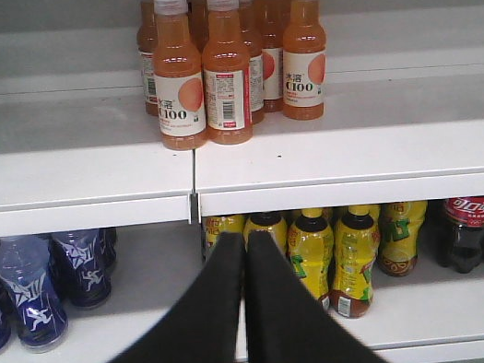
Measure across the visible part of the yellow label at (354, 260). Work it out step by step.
Real size ≈ 5.3 cm
Edge pixels: (335, 258), (372, 262)
Size in pixels = √((372 - 335)² + (262 - 258)²) = 37 px
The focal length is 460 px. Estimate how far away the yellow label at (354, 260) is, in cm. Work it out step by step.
Distance = focal length × real size / size in pixels = 460 × 5.3 / 37 = 65.9 cm
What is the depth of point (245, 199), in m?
0.535
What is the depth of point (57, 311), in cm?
69.4
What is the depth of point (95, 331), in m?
0.727
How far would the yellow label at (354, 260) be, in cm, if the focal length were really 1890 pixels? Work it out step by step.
Distance = focal length × real size / size in pixels = 1890 × 5.3 / 37 = 270.7 cm
